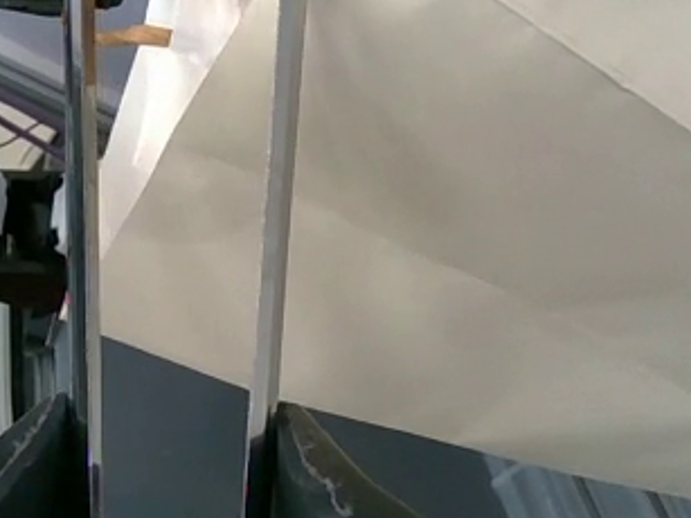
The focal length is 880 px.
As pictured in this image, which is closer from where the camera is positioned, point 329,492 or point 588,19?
point 329,492

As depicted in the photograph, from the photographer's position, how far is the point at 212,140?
0.18m

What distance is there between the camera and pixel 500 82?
0.18 m

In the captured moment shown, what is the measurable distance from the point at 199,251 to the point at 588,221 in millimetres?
87

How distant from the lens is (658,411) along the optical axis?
0.28m

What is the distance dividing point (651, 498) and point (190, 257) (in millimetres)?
301

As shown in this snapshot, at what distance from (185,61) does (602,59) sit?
0.08 metres

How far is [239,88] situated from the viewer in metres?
0.17

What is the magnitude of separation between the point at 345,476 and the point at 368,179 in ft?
0.31

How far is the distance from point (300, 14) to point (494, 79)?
45 mm

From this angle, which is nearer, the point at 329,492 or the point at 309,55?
the point at 329,492

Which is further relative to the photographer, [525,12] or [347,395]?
[347,395]

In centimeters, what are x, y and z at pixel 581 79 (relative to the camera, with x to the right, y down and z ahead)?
(4.4, -3.4, 17.9)

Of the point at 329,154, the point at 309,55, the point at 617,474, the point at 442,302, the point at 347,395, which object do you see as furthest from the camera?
the point at 617,474

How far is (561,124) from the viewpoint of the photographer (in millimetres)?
184

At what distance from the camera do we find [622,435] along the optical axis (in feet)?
0.94

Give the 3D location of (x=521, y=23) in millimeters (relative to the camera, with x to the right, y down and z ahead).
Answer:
(31, -42, 170)

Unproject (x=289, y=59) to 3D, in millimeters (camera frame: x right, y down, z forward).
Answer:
(-10, -33, 151)

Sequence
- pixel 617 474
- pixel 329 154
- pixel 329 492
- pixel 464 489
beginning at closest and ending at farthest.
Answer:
pixel 329 492 < pixel 329 154 < pixel 617 474 < pixel 464 489

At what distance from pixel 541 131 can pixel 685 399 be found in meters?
0.12

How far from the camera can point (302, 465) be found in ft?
0.36

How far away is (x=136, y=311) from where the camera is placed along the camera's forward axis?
0.697 ft

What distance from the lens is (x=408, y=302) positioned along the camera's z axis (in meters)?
0.22
